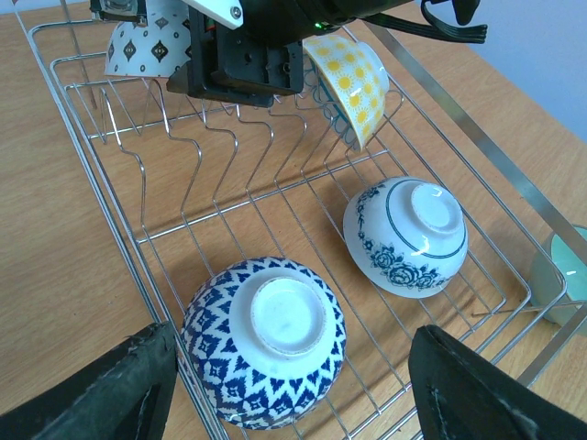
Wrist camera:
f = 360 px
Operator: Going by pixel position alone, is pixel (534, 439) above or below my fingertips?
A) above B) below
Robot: B) below
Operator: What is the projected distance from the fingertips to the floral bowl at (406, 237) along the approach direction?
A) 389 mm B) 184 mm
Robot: B) 184 mm
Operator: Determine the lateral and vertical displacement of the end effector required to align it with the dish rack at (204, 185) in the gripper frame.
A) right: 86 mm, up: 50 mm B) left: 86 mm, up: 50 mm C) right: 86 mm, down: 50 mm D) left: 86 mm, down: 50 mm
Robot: D) left: 86 mm, down: 50 mm
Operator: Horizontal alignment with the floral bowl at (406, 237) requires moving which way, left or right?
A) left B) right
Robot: B) right
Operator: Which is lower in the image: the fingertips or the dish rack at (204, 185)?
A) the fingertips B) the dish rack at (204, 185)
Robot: A) the fingertips
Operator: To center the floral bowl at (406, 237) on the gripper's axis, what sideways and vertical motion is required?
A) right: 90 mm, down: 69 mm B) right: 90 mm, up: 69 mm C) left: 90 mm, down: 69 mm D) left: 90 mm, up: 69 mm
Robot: A) right: 90 mm, down: 69 mm
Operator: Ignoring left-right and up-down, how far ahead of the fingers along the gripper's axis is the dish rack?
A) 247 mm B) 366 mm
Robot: A) 247 mm
